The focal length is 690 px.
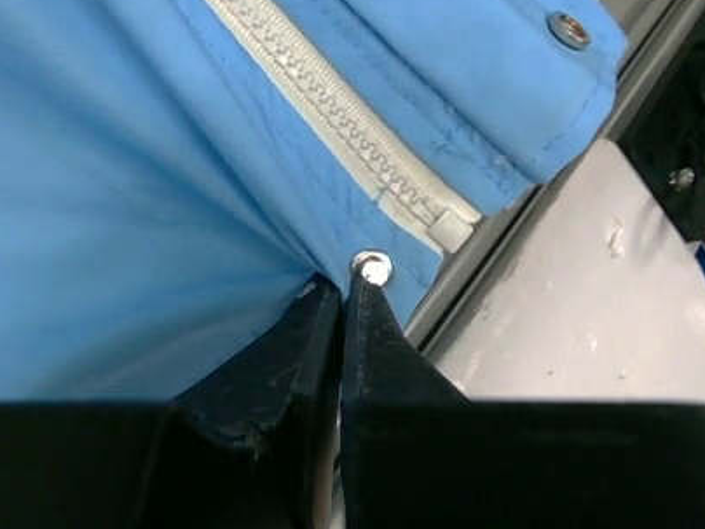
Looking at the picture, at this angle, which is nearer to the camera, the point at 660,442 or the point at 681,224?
the point at 660,442

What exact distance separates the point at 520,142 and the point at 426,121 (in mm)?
25

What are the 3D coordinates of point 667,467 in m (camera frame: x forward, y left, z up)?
(0.032, -0.015, -0.010)

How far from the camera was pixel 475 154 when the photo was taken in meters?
0.167

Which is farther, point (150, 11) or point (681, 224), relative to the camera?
point (681, 224)

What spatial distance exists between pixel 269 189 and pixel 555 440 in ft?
0.416

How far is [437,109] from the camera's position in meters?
0.167

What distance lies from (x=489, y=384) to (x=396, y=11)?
0.521 feet

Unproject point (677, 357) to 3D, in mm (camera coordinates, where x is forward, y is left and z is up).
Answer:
(340, -163, -46)

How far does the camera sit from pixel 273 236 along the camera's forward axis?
0.159 m

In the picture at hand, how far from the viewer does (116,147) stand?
165mm

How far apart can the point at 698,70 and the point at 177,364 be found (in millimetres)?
346

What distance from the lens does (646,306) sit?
1.089 feet

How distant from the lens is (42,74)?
0.160 metres

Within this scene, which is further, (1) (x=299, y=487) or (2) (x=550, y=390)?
(2) (x=550, y=390)

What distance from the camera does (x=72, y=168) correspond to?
0.165 metres

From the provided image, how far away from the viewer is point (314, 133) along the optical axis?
0.516ft
